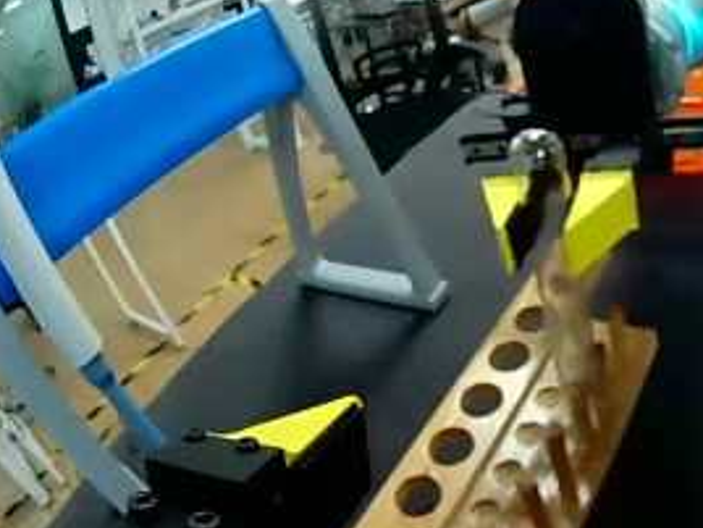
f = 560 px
- is the point at (489, 397) more distant from the lens than the point at (407, 172)
(yes/no)
- no
- What's the camera depth reading for the point at (274, 313)?
- 54.6 centimeters
- Distance of the point at (106, 400) from the lens?
- 192.6 centimeters
- Guess how far the point at (636, 432) is from the lens.
- 29.8 centimeters
- Camera distance of the point at (365, 321)?
- 48.6 centimeters
- camera to the point at (434, 369) distance pls
- 41.2 centimeters
